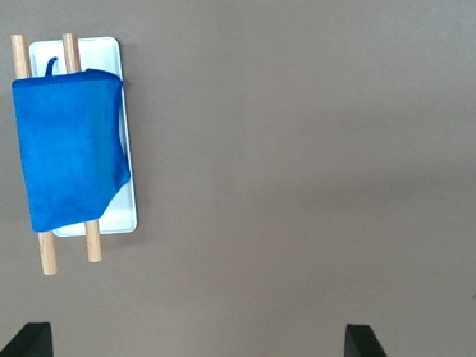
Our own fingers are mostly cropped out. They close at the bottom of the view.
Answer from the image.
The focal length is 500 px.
Measured against the claw, the cloth at pixel column 74, row 160 lies left.
Projected onto the approach axis, the distance from the fingertips to the cloth at pixel column 74, row 160 comes to 0.344m.
The TCP, moving up or down in the tool frame to center on the cloth at pixel column 74, row 160, needs to go 0.038m up.
